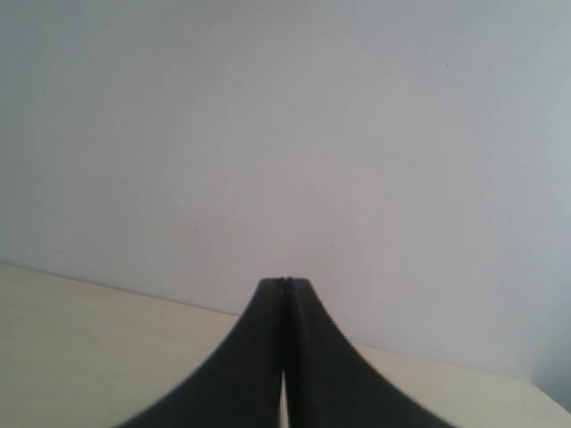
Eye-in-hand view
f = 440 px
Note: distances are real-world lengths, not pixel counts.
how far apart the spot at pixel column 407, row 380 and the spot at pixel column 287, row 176 Somewhere around 39.9 cm.
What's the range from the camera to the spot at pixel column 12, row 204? The spot at pixel column 12, row 204 sits about 62.1 cm away.
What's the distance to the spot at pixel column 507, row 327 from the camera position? I'd estimate 88.0 cm.
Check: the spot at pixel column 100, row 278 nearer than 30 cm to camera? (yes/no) no
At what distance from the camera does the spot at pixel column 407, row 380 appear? Approximately 74.6 cm.
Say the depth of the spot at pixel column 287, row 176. Looks like 69.9 cm.
